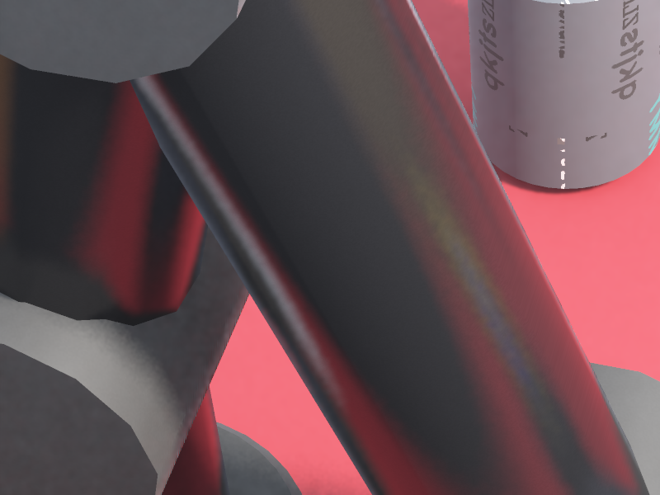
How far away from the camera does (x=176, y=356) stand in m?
0.642

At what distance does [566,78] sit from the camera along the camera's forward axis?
0.860m

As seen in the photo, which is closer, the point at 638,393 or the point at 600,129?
the point at 638,393

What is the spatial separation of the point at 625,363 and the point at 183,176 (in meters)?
0.323

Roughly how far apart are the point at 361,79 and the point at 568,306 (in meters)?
0.348

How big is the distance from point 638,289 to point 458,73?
0.460 feet

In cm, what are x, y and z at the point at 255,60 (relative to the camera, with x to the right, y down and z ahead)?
(-1.7, -4.3, 52.5)

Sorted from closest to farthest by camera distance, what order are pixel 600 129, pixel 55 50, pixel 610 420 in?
pixel 55 50, pixel 610 420, pixel 600 129

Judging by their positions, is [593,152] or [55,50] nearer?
[55,50]

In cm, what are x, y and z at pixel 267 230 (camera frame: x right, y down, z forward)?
(-1.5, -0.4, 56.1)

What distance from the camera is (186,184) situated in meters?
0.574

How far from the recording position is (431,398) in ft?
1.956

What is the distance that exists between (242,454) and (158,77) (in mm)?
282

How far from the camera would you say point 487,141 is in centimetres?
91.2

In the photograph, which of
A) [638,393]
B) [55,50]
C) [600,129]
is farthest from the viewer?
[600,129]

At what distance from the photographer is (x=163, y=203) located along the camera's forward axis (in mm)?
593

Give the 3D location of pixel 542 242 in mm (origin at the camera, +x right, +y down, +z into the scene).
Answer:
(83, -2, 894)

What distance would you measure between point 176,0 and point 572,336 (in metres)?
0.189

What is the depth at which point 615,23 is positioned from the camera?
2.765 ft

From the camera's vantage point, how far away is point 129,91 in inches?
21.64

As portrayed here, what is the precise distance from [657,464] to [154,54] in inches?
9.60

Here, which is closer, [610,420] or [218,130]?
[218,130]

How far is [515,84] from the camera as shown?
87.1 cm
